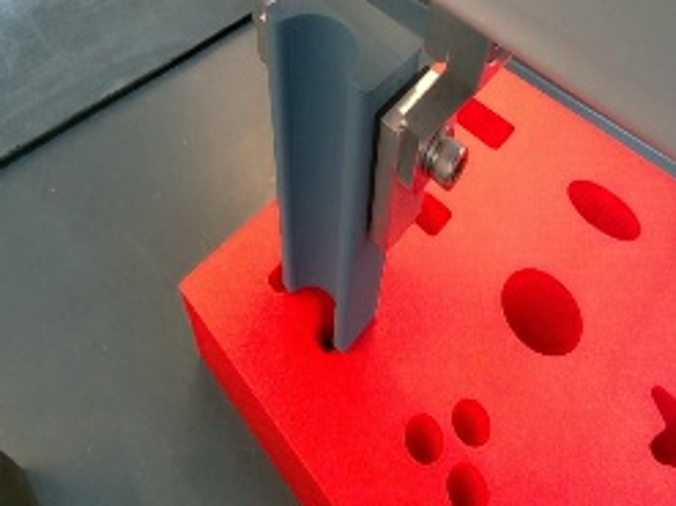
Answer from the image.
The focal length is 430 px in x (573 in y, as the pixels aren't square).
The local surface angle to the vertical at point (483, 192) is 89 deg.
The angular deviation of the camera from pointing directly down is 39 deg.
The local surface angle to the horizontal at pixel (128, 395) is 0 deg.
